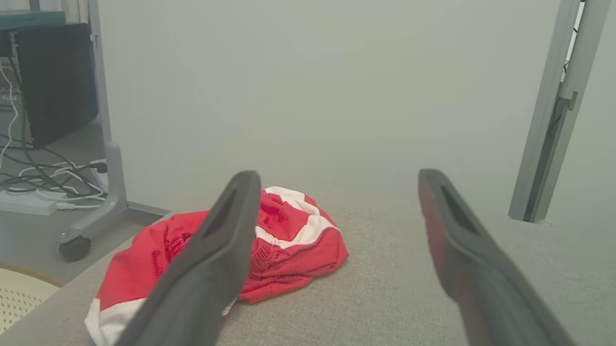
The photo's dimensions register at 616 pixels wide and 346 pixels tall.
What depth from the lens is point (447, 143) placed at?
0.76 m

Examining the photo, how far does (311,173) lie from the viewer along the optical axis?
2.914 ft

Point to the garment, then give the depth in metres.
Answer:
(301, 241), 0.370 metres

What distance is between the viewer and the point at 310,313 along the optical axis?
32.4cm

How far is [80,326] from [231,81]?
2.104 feet

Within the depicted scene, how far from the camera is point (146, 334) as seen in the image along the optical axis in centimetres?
6.4

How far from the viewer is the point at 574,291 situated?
0.34m

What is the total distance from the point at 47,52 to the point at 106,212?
937 mm

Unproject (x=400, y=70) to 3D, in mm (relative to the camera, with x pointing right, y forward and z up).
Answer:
(176, 741, 196)

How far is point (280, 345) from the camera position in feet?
0.97

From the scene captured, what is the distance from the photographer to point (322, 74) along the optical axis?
799 mm

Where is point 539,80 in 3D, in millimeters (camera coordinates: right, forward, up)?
(409, 663, 164)

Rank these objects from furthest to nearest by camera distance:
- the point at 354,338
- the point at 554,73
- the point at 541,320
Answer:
the point at 554,73 → the point at 354,338 → the point at 541,320

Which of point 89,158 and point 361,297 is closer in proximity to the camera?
point 361,297

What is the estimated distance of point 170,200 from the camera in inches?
42.08

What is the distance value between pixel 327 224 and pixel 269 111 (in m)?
0.53

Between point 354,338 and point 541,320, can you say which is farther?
point 354,338

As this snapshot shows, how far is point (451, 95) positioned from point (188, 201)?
690 millimetres
